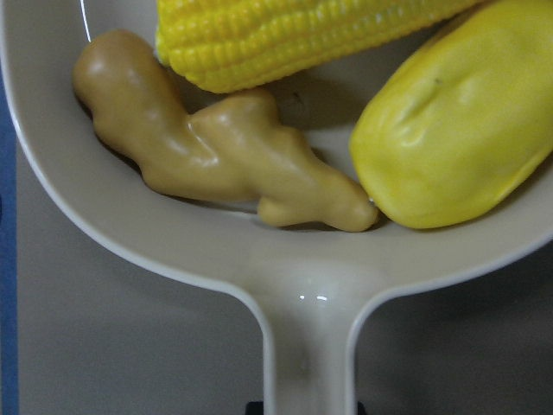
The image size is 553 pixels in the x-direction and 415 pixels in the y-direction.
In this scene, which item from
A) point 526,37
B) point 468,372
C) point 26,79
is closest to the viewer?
point 526,37

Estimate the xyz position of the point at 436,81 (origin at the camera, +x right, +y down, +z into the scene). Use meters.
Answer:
(0.052, -0.042, 0.132)

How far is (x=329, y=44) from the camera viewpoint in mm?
140

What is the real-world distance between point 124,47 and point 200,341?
0.14 m

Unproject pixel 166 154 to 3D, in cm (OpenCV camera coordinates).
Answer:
(-4.3, -2.2, 15.7)

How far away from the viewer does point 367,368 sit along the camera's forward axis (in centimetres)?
18.9

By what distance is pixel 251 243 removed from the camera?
0.524ft

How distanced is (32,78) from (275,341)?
0.13 m

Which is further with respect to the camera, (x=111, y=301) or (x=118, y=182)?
(x=111, y=301)

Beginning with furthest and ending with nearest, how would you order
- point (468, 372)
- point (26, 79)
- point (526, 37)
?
point (468, 372)
point (26, 79)
point (526, 37)

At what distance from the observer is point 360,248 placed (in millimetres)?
153

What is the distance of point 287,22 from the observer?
135 millimetres

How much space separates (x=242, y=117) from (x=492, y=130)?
8.6 centimetres

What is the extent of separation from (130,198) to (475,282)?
15.3 centimetres

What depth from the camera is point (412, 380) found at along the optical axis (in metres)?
0.19

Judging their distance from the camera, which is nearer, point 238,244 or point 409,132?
point 409,132

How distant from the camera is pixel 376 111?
0.472 ft

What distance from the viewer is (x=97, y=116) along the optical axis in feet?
0.52

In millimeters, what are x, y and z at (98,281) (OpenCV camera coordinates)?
(-89, 36, 200)

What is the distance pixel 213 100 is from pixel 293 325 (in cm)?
9.9

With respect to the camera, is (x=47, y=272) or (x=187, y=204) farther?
(x=47, y=272)

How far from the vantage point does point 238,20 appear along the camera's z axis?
13.5cm

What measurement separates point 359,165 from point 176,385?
0.14 meters
